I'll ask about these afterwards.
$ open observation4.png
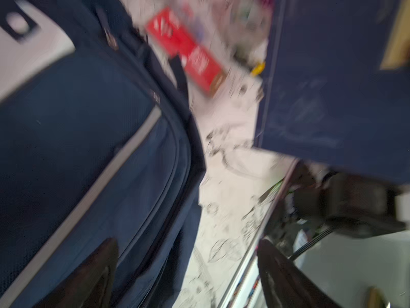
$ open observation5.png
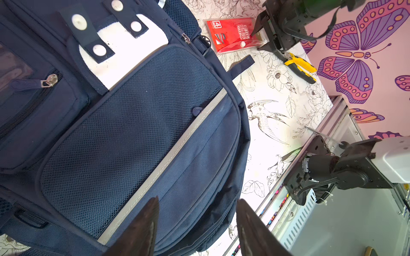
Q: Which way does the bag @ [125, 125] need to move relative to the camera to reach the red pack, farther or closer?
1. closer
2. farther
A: 2.
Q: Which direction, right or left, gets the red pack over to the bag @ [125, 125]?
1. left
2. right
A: 1.
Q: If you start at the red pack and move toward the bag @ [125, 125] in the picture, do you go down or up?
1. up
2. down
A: 2.
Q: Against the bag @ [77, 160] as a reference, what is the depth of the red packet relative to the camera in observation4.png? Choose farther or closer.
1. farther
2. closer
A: 1.
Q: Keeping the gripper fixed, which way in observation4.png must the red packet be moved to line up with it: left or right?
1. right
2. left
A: 1.
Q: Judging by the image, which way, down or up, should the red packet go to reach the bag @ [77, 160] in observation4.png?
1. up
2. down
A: 2.
